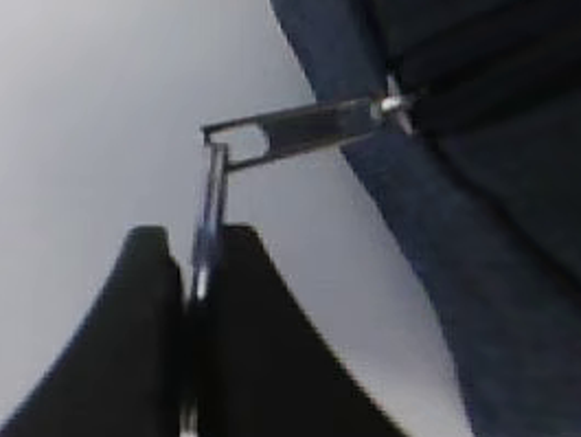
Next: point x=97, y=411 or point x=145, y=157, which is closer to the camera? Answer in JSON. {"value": "point x=97, y=411"}
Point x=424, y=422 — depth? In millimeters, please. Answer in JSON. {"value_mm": 219}
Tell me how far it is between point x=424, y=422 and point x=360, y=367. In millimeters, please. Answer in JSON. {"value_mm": 16}
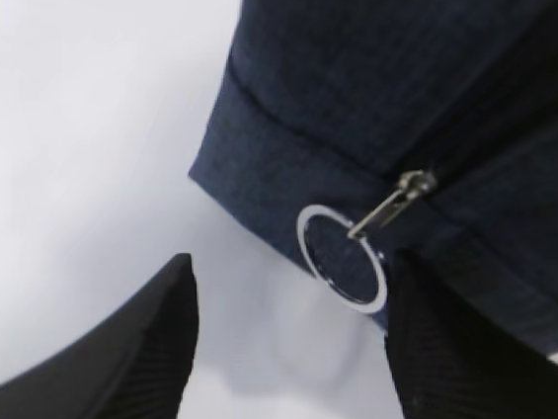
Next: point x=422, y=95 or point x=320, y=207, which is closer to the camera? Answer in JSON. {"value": "point x=422, y=95"}
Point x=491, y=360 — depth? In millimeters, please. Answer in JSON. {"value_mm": 74}
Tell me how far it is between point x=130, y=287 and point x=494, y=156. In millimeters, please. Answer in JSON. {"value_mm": 139}
